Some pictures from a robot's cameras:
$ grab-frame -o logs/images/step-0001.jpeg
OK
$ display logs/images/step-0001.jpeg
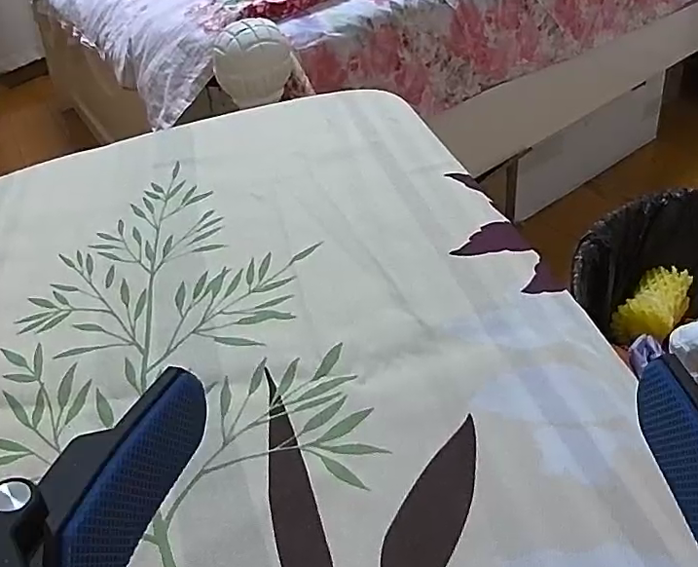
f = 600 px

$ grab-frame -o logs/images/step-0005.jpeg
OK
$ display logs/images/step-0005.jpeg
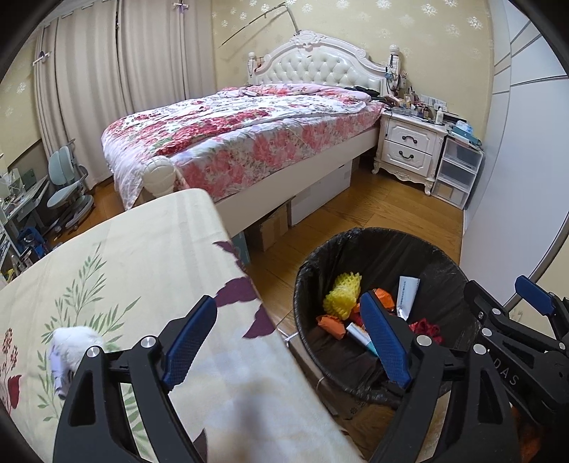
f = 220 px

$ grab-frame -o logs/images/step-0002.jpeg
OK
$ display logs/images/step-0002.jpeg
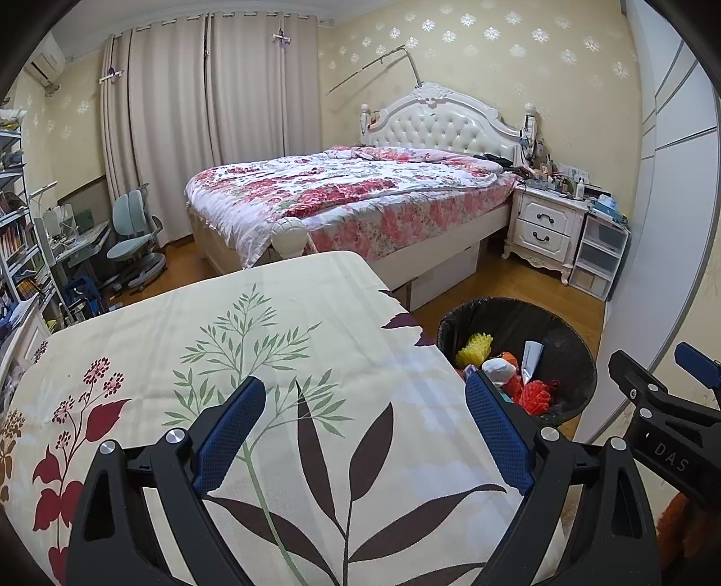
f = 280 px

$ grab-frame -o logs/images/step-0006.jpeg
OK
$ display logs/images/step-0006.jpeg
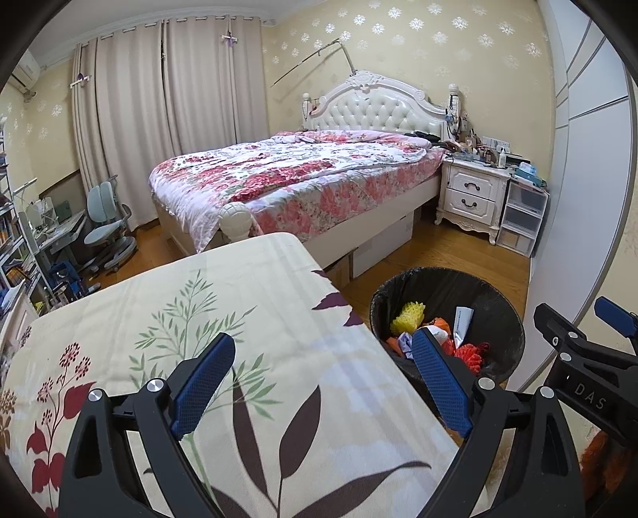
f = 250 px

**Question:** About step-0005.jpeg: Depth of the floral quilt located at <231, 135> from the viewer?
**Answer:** Estimated at 62 centimetres.

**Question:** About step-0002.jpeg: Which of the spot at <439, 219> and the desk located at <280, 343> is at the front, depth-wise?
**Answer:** The desk located at <280, 343> is closest.

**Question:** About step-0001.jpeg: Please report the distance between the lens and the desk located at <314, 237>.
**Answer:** It's 33 centimetres away.

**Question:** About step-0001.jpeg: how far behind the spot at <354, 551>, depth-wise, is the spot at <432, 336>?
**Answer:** Depth difference is 7 centimetres.

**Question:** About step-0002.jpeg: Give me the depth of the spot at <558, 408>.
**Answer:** Roughly 32 centimetres.

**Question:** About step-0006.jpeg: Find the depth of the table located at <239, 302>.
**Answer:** Depth: 31 centimetres.

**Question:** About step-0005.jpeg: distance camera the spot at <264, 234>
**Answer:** Maybe 102 centimetres.

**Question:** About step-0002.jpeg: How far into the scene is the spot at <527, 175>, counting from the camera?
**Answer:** The camera is 158 centimetres from the spot at <527, 175>.

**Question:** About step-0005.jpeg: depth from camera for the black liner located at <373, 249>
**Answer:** Its depth is about 34 centimetres.

